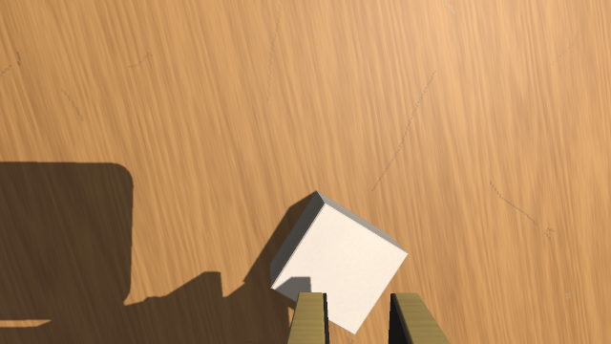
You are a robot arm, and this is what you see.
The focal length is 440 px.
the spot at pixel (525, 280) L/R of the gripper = right
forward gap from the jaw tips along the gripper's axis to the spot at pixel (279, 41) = 7.0 cm
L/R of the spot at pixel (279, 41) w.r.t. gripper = left
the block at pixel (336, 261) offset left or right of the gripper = 0.2 cm left
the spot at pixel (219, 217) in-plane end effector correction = 4.2 cm left, then 0.3 cm up
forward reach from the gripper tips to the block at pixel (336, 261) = 4.1 cm
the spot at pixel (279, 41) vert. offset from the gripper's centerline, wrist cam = 6.2 cm up
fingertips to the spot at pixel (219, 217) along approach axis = 6.0 cm
